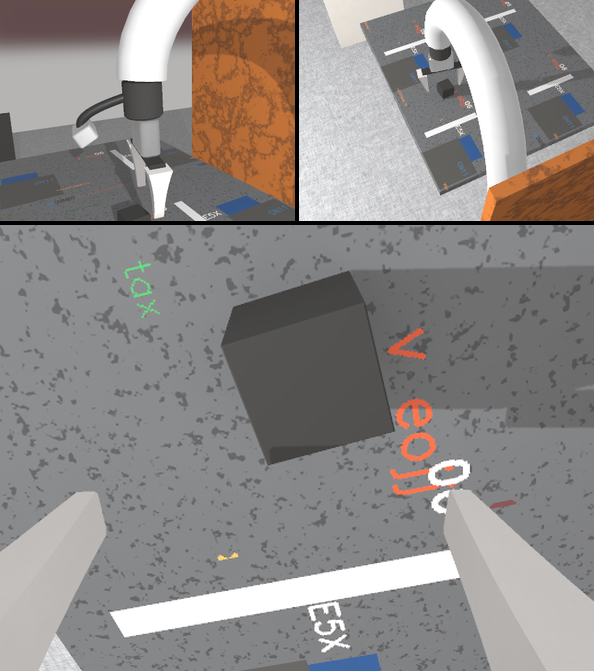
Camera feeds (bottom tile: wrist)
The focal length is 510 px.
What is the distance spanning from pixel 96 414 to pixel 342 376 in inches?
4.18

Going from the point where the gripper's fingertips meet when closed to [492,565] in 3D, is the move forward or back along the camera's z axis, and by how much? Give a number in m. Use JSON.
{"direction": "back", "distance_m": 0.034}

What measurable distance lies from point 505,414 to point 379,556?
8.7 centimetres

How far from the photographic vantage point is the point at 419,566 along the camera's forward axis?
247 mm

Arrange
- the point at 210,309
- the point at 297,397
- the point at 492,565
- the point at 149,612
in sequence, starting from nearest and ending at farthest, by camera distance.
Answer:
the point at 492,565 < the point at 297,397 < the point at 210,309 < the point at 149,612

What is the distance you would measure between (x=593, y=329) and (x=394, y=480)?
3.71 inches

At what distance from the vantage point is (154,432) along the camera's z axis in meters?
0.207

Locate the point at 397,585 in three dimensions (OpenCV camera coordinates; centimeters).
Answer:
(5.0, 6.8, 25.3)

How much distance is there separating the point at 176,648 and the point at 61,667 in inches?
65.60

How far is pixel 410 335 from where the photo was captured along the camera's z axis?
18.9 centimetres

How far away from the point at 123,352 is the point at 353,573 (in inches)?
5.70

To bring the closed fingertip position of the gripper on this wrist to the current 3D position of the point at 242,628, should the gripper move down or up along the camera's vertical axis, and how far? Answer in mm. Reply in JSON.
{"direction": "down", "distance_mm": 76}

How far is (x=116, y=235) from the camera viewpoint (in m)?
0.169

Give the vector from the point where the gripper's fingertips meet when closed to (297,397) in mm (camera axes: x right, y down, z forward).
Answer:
(7, -33, 10)

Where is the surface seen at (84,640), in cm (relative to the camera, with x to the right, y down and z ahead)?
(-11.1, 10.1, 26.9)

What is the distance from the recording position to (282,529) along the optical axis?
0.234 metres

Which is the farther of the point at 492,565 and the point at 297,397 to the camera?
the point at 297,397

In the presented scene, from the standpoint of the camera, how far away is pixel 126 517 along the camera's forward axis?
229mm

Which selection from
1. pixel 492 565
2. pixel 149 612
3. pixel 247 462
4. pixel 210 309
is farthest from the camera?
pixel 149 612

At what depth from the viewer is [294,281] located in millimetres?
178

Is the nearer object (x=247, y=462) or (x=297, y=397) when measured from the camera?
(x=297, y=397)

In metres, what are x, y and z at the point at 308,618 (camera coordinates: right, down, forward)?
(0.006, 0.087, 0.264)

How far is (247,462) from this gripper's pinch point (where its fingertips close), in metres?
0.073

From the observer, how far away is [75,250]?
0.171m

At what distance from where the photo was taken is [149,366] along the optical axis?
19.2cm

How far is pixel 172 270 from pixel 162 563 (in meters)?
0.135

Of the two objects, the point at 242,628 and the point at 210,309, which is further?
the point at 242,628
